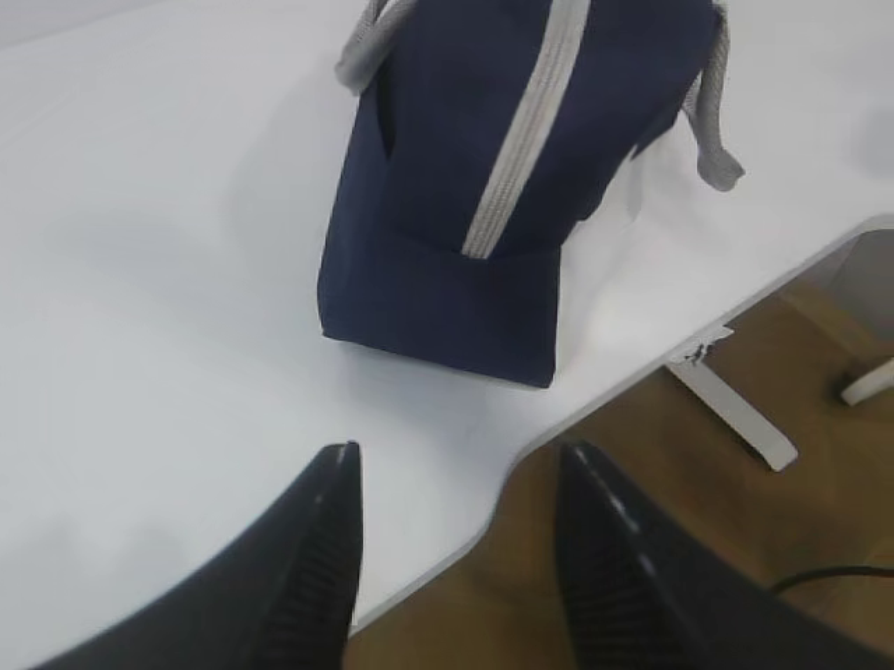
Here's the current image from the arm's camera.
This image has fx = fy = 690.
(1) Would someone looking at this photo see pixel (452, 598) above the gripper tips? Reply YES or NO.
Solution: NO
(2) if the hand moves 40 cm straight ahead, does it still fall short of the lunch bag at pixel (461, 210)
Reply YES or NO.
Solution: NO
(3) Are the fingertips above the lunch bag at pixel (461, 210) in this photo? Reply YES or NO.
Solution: NO
